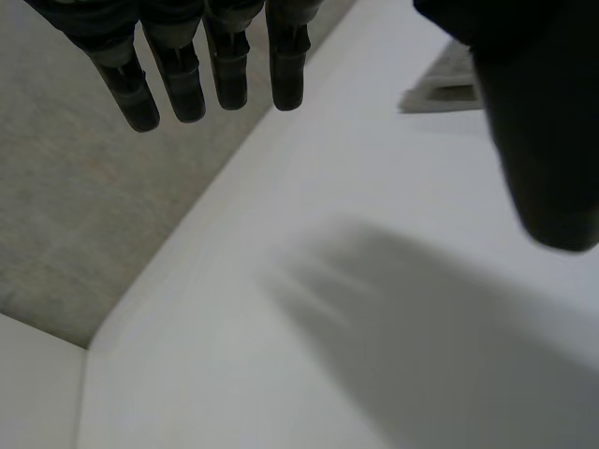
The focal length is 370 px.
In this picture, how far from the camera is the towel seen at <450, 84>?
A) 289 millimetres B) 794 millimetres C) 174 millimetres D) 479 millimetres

A

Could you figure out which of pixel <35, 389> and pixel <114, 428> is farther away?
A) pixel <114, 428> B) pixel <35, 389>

B

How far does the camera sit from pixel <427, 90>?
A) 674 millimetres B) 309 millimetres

B

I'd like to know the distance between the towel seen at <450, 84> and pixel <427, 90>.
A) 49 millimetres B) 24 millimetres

B

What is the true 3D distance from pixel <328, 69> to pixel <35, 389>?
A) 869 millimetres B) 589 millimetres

B

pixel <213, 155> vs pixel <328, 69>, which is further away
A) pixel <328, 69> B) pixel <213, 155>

B

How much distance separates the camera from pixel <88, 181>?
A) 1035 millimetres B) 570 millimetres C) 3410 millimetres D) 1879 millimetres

B

